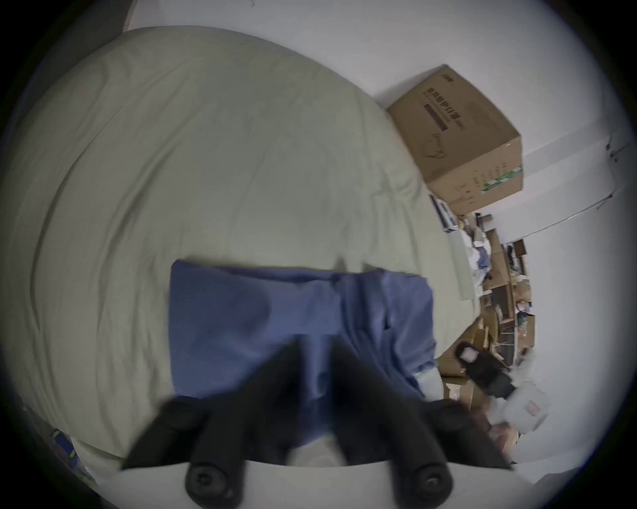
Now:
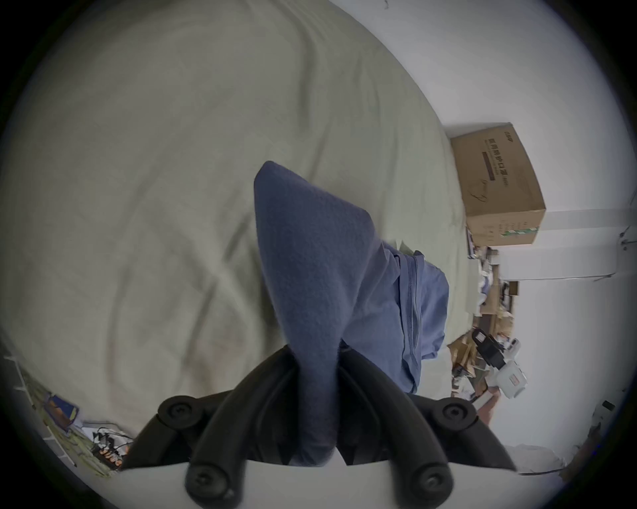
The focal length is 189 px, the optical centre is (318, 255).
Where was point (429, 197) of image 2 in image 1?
[300, 163]
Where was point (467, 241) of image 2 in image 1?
[438, 211]
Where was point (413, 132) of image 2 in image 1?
[270, 97]
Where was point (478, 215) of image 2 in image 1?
[442, 175]
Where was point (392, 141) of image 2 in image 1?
[196, 118]
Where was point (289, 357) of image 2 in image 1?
on the gripper
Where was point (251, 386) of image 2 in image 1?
on the gripper
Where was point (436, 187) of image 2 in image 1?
[331, 149]
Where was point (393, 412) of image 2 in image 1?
on the gripper
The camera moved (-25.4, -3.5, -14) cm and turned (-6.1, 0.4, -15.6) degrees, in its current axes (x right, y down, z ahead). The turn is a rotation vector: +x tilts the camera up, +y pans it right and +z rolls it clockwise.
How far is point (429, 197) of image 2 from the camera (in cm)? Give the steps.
Match in image 1: (300, 163)
Lens distortion: too large to triangulate
Depth by eye ~ 39.4 cm
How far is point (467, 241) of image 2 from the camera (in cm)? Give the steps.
Match in image 1: (438, 211)
Lens distortion: too large to triangulate
Depth by eye ~ 79.4 cm
